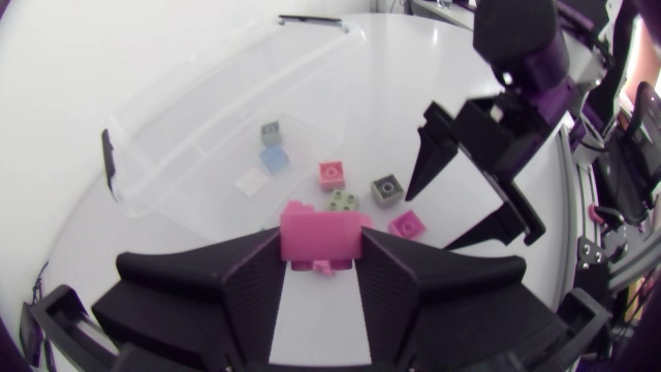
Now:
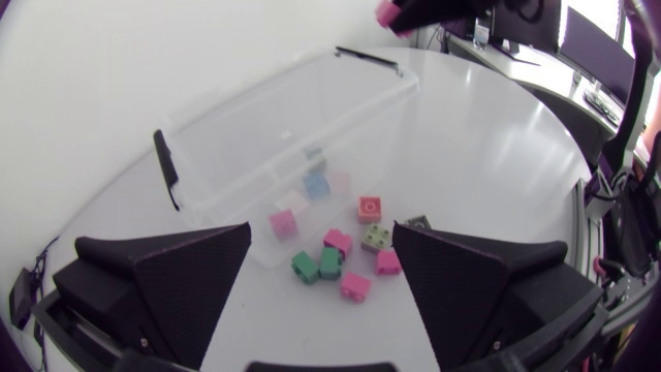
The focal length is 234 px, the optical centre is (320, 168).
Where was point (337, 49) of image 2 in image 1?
[280, 17]
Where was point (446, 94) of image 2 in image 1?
[410, 52]
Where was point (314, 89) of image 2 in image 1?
[263, 61]
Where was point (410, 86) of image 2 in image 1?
[354, 38]
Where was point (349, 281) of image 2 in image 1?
hidden
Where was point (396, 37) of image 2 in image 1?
[354, 5]
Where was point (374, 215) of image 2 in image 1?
[336, 180]
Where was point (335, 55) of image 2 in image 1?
[279, 24]
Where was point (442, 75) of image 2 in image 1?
[405, 35]
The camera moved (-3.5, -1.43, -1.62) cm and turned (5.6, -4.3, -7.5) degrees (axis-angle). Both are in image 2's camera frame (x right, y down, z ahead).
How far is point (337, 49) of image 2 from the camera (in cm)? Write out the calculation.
Same point in image 1: (280, 17)
Lens distortion: too large to triangulate
Depth ≈ 31.9 cm
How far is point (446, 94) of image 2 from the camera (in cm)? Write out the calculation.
Same point in image 1: (410, 52)
Lens distortion: too large to triangulate
Depth ≈ 55.7 cm
